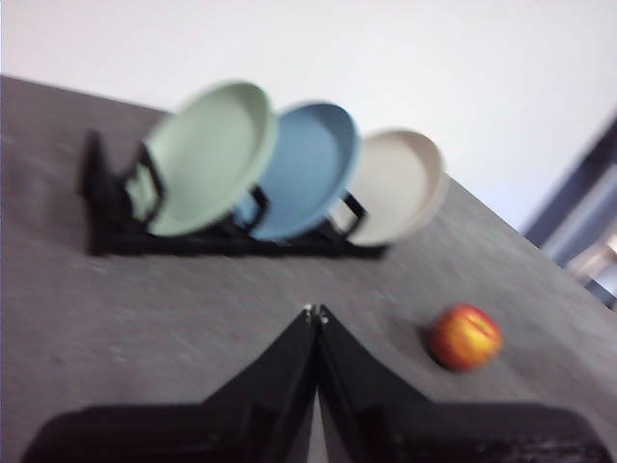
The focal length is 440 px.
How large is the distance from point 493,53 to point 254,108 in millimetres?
774

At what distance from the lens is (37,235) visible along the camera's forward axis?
411mm

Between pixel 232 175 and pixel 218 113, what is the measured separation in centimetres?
10.0

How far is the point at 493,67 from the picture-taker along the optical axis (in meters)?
1.053

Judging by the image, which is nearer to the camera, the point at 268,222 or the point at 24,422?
the point at 24,422

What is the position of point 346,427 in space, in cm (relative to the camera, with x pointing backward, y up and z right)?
(-8.1, -3.6, 0.6)

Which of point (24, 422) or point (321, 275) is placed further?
point (321, 275)

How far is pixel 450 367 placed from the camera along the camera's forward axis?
0.514m

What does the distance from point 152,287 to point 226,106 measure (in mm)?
228

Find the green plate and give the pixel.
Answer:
[207,155]

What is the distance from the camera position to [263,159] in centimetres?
43.0

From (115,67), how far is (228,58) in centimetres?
18.3

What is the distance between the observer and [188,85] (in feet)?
2.487

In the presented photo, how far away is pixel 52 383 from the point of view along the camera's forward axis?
0.309 m

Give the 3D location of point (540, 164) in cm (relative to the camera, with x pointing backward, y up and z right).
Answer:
(-144.8, 22.3, 73.9)

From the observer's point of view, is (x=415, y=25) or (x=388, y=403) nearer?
(x=388, y=403)

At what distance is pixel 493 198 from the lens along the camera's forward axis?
1.438m

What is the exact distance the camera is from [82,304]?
372mm
